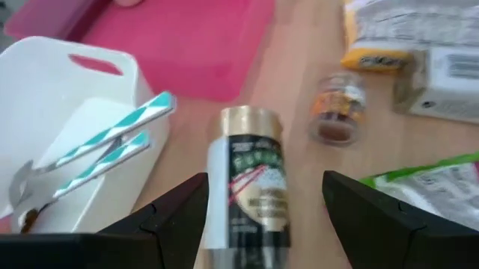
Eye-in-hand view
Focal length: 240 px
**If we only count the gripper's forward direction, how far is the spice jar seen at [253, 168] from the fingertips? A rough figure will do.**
0.04 m or so.

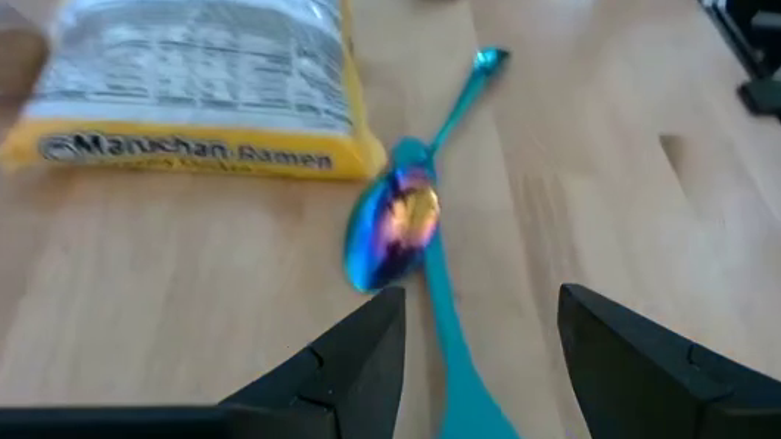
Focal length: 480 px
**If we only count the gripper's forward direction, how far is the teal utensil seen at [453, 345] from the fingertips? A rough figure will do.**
0.05 m or so.

